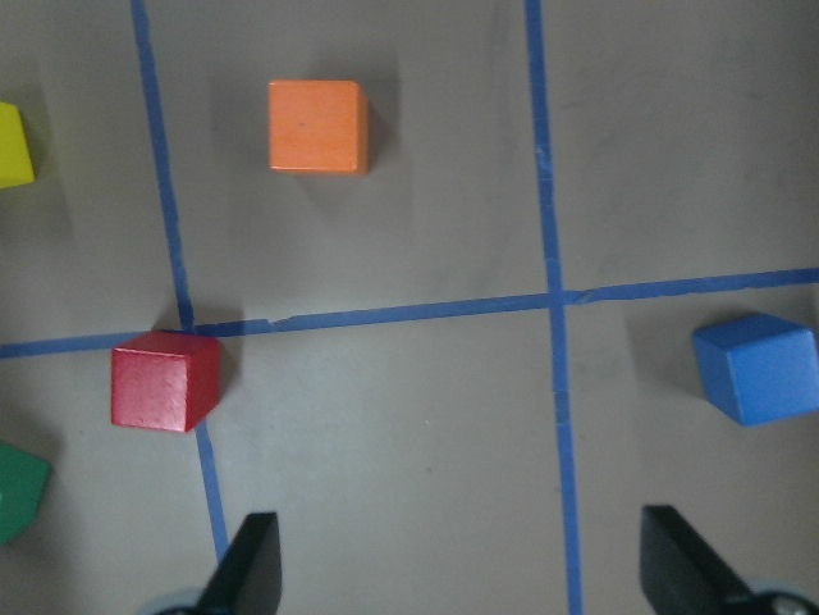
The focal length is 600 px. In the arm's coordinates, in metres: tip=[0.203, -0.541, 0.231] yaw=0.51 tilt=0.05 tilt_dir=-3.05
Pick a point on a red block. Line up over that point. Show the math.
Red block: at (163, 372)
Where the gripper would land: (447, 361)
Error right in the picture ≈ -0.170 m
Error up in the picture ≈ 0.006 m
Picture right, in the arm's axes = (cos(yaw), sin(yaw)) = (cos(0.51), sin(0.51)) = (0.873, 0.488)
Picture up, in the arm's axes = (-sin(yaw), cos(yaw)) = (-0.488, 0.873)
Move = error right · picture right + error up · picture up = -0.170 · (0.873, 0.488) + 0.006 · (-0.488, 0.873) = (-0.151, -0.078) m
Goal = tip + move = (0.203, -0.541) + (-0.151, -0.078) = (0.052, -0.619) m
Distance to move = √((-0.151)² + (-0.078)²) = 0.170 m
Lined up already (within 0.02 m)? 0.170 ≥ 0.02, so no
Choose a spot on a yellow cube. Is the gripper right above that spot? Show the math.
Yellow cube: at (15, 160)
Where the gripper would land: (447, 361)
Error right in the picture ≈ -0.267 m
Error up in the picture ≈ 0.137 m
Picture right, in the arm's axes = (cos(yaw), sin(yaw)) = (cos(0.51), sin(0.51)) = (0.873, 0.488)
Picture up, in the arm's axes = (-sin(yaw), cos(yaw)) = (-0.488, 0.873)
Move = error right · picture right + error up · picture up = -0.267 · (0.873, 0.488) + 0.137 · (-0.488, 0.873) = (-0.300, -0.011) m
Goal = tip + move = (0.203, -0.541) + (-0.300, -0.011) = (-0.097, -0.552) m
Distance to move = √((-0.300)² + (-0.011)²) = 0.300 m
Lined up (within 0.02 m)? 0.300 ≥ 0.02, so no
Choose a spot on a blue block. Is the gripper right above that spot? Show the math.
Blue block: at (758, 364)
Where the gripper would land: (447, 361)
Error right in the picture ≈ 0.177 m
Error up in the picture ≈ 0.004 m
Picture right, in the arm's axes = (cos(yaw), sin(yaw)) = (cos(0.51), sin(0.51)) = (0.873, 0.488)
Picture up, in the arm's axes = (-sin(yaw), cos(yaw)) = (-0.488, 0.873)
Move = error right · picture right + error up · picture up = 0.177 · (0.873, 0.488) + 0.004 · (-0.488, 0.873) = (0.153, 0.090) m
Goal = tip + move = (0.203, -0.541) + (0.153, 0.090) = (0.356, -0.451) m
Distance to move = √(0.153² + 0.090²) = 0.178 m
Lined up (within 0.02 m)? 0.178 ≥ 0.02, so no
